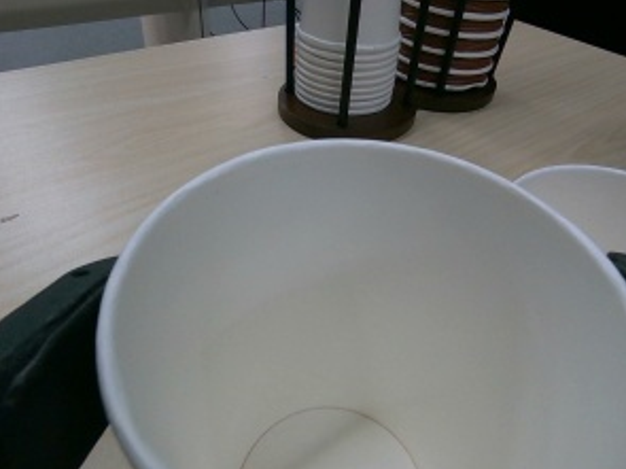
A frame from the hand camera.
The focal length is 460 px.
### is the surface at column 230, row 71 further away than 20 cm from cam
True or false?
True

### What depth does the camera see the surface at column 510, row 306 at?
10.7 cm

### the surface at column 3, row 160 or the surface at column 323, row 361 nearer to camera
The surface at column 323, row 361

### Give me the depth of the surface at column 228, row 45.
46.3 cm

### Does the surface at column 599, row 170 fall at a range of less than 8 cm from the camera? True or false?
False

### In this photo, does the surface at column 344, row 332 lie less than 5.8 cm from the point the shot was taken from? True or false?
False

### What's the as-the-crow-flies distance from the surface at column 228, row 45 to the surface at column 3, row 160?
24.9 cm

